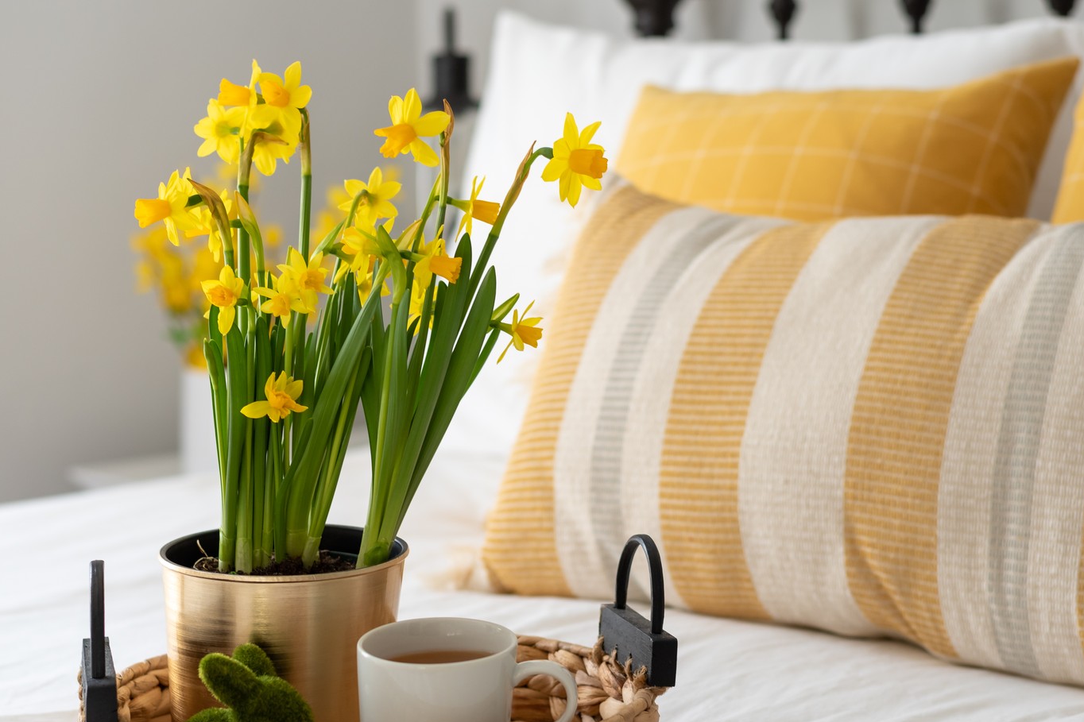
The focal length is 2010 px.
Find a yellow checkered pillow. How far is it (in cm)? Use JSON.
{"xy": [849, 148], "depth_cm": 171.1}
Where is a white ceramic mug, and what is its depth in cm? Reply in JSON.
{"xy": [443, 689], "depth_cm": 104.3}
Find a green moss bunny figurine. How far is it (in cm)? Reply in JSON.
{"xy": [245, 711], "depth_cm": 104.3}
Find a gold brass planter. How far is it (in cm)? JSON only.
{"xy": [282, 631], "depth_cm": 108.9}
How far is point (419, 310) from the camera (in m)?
1.109
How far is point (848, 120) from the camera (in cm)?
173.1
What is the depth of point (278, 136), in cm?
105.5
